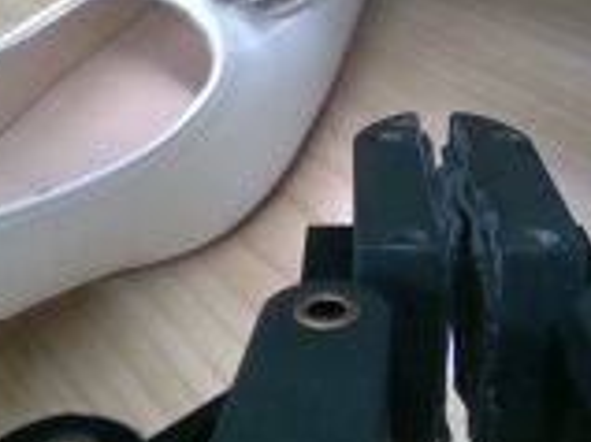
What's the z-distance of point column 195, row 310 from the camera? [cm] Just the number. 19.8
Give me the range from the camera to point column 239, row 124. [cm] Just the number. 17.7
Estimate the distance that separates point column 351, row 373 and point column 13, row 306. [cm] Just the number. 12.6
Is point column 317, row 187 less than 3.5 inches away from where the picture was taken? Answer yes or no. No
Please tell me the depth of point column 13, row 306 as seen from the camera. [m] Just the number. 0.173
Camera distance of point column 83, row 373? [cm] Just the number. 20.1
